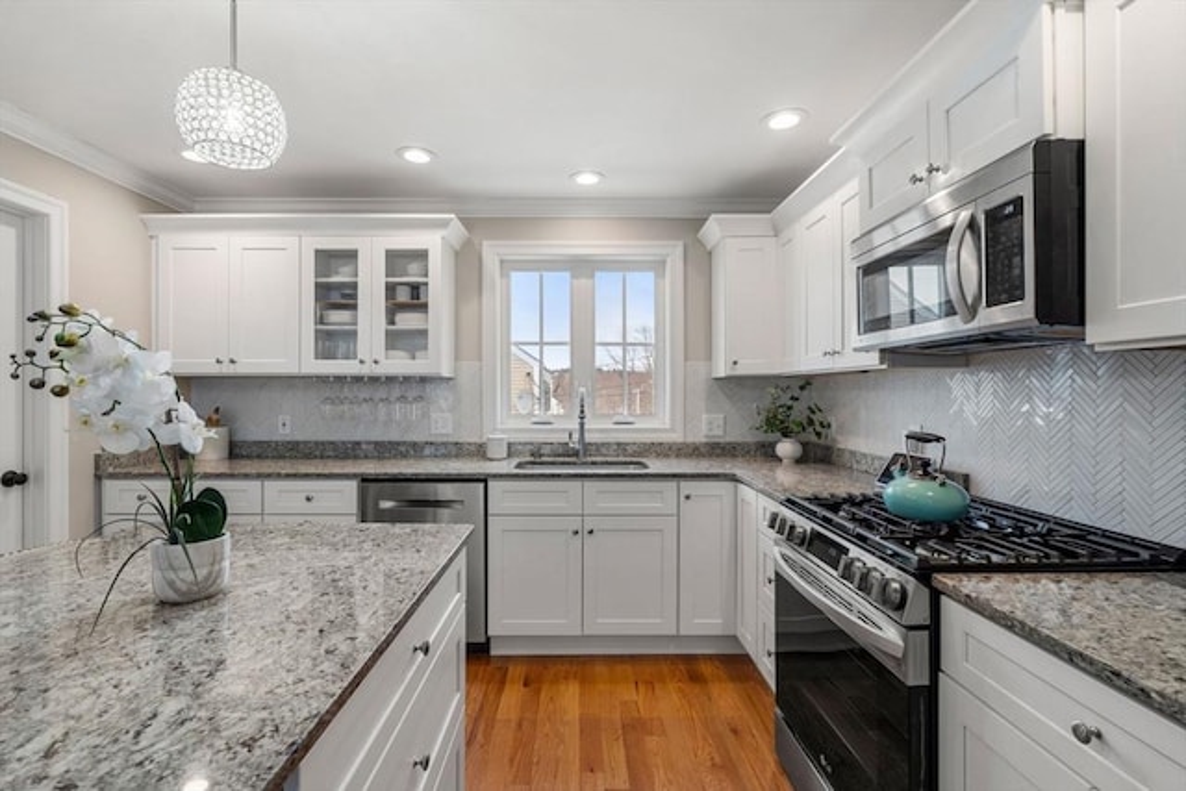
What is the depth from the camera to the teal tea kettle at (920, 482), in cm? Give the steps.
Edges: (925, 431), (925, 524)
True span across the view ≈ 26.3 cm
Span in the image = 524 − 431 = 93 px
Focal length ≈ 560 px
Depth = focal length × true span / span in the image = 560 × 26.3 / 93 = 158.4 cm
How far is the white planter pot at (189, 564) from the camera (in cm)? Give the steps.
Edges: (150, 568), (230, 568)
True span across the view ≈ 14.8 cm
Span in the image = 230 − 150 = 80 px
Depth = focal length × true span / span in the image = 560 × 14.8 / 80 = 103.6 cm
